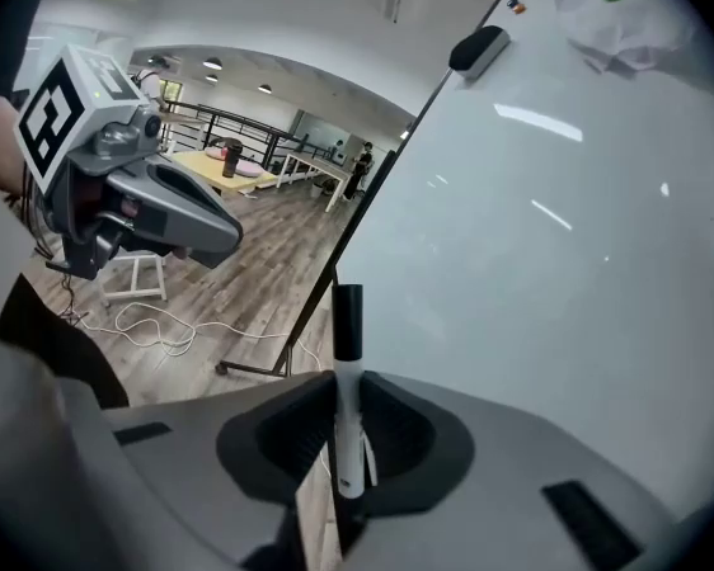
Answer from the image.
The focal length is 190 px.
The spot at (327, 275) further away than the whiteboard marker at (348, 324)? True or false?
True.
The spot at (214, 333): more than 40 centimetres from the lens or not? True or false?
True.
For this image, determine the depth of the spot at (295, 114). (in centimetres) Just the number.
290.1
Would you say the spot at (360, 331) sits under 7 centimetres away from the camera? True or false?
False.
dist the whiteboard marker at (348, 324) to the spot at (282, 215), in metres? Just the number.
2.583
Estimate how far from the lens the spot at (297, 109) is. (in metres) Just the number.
2.840
